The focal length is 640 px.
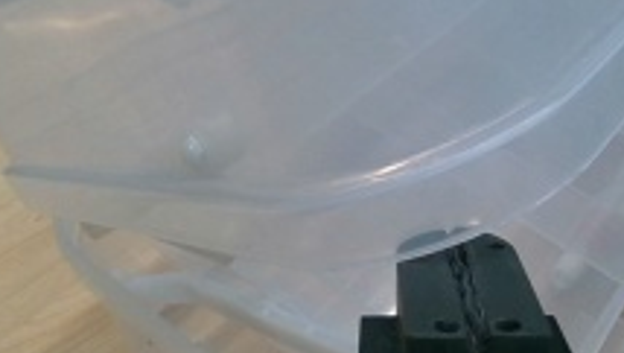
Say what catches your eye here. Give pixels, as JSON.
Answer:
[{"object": "top tray", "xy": [351, 71]}]

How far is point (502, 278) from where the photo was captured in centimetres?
9.1

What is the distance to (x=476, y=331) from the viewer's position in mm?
82

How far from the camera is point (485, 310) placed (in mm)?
82

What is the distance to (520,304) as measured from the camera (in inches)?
3.28

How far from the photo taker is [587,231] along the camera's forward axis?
335 millimetres

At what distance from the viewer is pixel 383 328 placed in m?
0.091

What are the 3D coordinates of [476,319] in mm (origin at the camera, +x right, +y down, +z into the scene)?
(23, 20, 84)

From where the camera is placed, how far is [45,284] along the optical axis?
1.056 feet

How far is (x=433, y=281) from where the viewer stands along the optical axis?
0.093 m

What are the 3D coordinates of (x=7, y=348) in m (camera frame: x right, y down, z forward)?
(-0.137, 0.079, 0.297)
